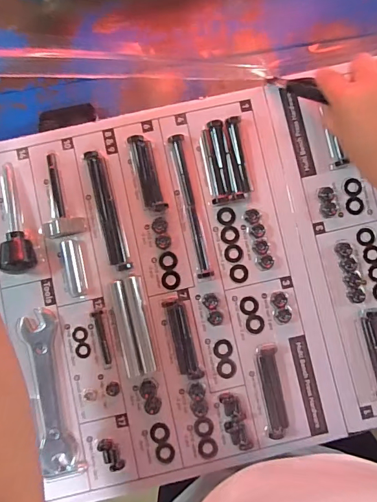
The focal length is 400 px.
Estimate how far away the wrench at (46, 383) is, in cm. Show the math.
Edge pixels: (36, 310), (64, 475)
Real size parallel to the image plane ~ 16.9 cm
Size in the image = sqrt((64 - 36)**2 + (475 - 310)**2) = 167 px
Distance = focal length * real size / size in the image = 400 * 16.9 / 167 = 40.5 cm
